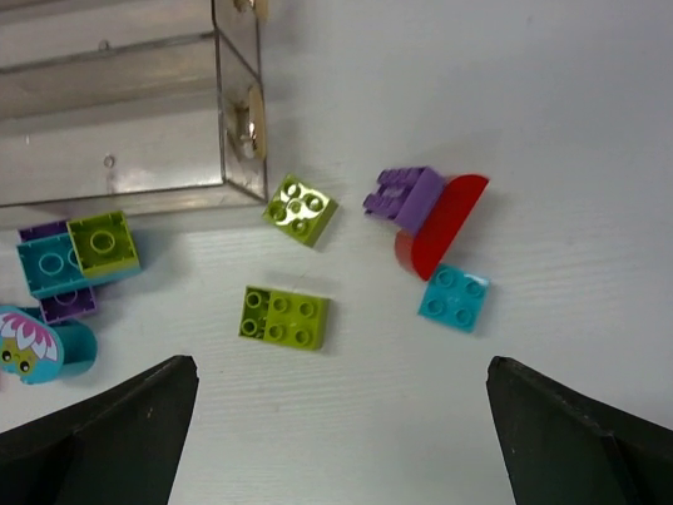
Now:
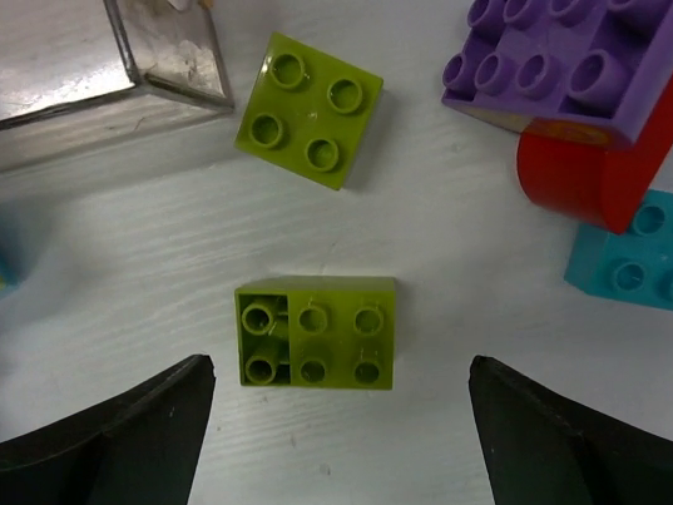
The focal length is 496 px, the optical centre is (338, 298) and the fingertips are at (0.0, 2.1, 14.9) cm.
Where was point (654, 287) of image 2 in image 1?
[448, 314]
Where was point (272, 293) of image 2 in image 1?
[264, 289]
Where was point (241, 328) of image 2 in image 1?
[244, 304]
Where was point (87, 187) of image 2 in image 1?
[190, 229]
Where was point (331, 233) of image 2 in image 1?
[302, 269]
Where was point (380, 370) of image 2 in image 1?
[307, 336]
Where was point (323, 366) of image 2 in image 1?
[280, 330]
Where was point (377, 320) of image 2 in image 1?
[310, 309]
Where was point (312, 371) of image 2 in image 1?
[274, 331]
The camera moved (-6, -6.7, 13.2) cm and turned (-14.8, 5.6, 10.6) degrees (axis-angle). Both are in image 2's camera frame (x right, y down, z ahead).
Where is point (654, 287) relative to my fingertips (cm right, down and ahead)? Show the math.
In image 1: (448, 314)
Lens distortion: small
With the camera's turn undone = (448, 314) rotated by (14.8, -5.6, -10.6) degrees = (390, 169)
Shift in x = 390 - 654 = -264 px
Pixels from centre = 390 - 338 = 52 px
Depth = (focal length * move right - pixels from centre * move ahead) / shift = (496 * (-6) - 52 * 13.2) / (-264) = (-2976 - 686.4) / (-264) = -3662.4 / (-264) = 13.9 cm
Right of the camera = (x - centre x) * depth / focal length = (654 - 338) * 13.9 / 496 = 8.9 cm
Down from the camera = (y - centre y) * depth / focal length = (287 - 298) * 13.9 / 496 = -0.3 cm
Offset = (right, down, depth) - fingertips = (8.9, -0.3, 13.9) - (0.0, 2.1, 14.9) = (8.9, -2.4, -1.0) cm
Would closing now pinch that exact spot? no
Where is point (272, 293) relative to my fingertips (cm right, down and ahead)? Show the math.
In image 1: (264, 289)
Lens distortion: small
With the camera's turn undone = (264, 289) rotated by (14.8, -5.6, -10.6) degrees = (197, 176)
Shift in y = 176 - 293 = -117 px
Pixels from centre = 176 - 298 = -122 px
Depth = (focal length * move down - pixels from centre * move ahead) / shift = (496 * (-6.7) - (-122) * 13.2) / (-117) = (-3323.2 - (-1610.4)) / (-117) = -1712.8 / (-117) = 14.6 cm
Right of the camera = (x - centre x) * depth / focal length = (272 - 338) * 14.6 / 496 = -1.9 cm
Down from the camera = (y - centre y) * depth / focal length = (293 - 298) * 14.6 / 496 = -0.1 cm
Offset = (right, down, depth) - fingertips = (-1.9, -0.1, 14.6) - (0.0, 2.1, 14.9) = (-1.9, -2.2, -0.3) cm
Would closing now pinch that exact spot? maybe
